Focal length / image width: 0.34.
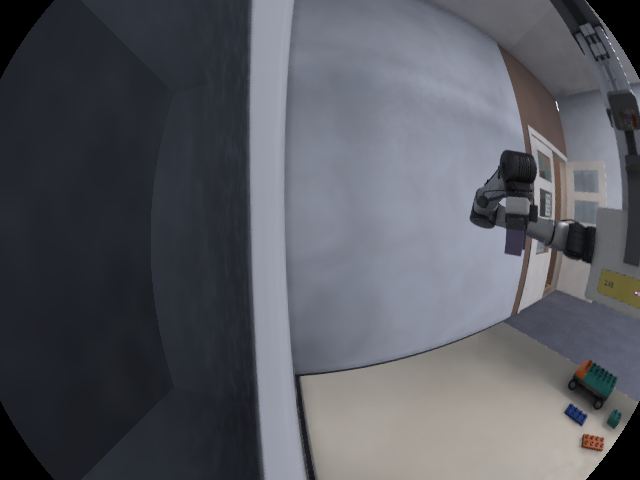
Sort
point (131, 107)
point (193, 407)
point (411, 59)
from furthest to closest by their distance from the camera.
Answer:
1. point (411, 59)
2. point (193, 407)
3. point (131, 107)

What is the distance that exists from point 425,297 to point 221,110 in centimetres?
152.4

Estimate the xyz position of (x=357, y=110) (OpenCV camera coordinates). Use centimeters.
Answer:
(21.8, -75.3, 108.8)

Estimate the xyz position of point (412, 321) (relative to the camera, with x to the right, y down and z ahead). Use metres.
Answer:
(0.659, 0.580, 1.366)

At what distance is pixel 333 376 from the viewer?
1.325ft

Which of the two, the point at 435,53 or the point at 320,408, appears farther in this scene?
the point at 435,53

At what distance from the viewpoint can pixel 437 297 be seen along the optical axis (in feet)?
4.506

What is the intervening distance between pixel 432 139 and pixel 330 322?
1.356m

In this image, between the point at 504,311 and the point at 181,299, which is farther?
the point at 504,311

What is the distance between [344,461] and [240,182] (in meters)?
0.650

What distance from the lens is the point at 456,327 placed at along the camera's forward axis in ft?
4.834

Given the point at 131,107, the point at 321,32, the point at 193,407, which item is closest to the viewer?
the point at 131,107

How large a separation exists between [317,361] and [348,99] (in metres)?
1.660

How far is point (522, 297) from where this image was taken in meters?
1.637

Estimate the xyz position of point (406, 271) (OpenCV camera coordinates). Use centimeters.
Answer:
(55.1, 20.1, 129.0)

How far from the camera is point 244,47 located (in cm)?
38.6

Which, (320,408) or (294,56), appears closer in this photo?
(320,408)

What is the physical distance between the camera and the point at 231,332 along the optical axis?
1.284 feet

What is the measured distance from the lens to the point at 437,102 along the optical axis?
3.788 feet

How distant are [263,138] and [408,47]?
6.154 feet

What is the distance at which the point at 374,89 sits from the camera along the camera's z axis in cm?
108.0

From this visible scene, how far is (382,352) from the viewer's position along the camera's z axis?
4.486 ft

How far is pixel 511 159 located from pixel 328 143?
0.945m
